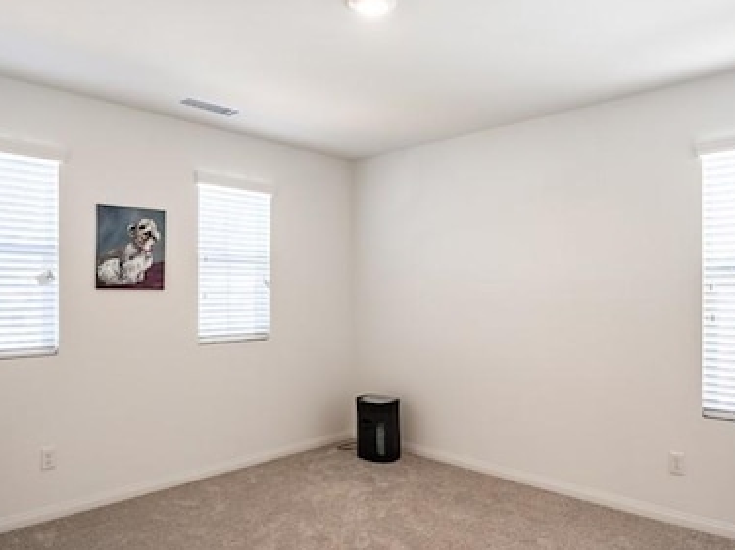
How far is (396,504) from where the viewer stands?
3578 mm

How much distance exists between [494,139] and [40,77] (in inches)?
114

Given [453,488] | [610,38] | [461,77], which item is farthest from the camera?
[453,488]

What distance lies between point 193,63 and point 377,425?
285cm

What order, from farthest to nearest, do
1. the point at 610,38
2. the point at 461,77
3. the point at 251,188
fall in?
the point at 251,188, the point at 461,77, the point at 610,38

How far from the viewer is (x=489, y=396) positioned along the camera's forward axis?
13.7 ft

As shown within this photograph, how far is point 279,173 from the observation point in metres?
4.76

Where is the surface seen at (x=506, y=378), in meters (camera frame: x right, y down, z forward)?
(1.03, 0.77, 4.06)

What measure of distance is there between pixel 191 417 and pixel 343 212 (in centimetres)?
220

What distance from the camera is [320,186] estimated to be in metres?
5.06

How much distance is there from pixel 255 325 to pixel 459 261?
1.70 metres

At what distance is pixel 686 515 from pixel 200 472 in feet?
10.6

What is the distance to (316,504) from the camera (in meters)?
3.62

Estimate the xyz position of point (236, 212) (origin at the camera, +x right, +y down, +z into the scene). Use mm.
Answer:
(-992, -478, 4510)

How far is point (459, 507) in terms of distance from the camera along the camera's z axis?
137 inches

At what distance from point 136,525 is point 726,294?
3.61 metres

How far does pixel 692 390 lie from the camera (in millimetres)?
3088

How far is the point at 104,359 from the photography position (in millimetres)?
3772

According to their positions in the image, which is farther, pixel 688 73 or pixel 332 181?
pixel 332 181

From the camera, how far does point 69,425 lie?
11.9 feet

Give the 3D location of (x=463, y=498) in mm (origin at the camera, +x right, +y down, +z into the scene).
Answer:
(644, 1477, 3651)

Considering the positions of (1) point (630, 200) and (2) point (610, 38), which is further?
(1) point (630, 200)
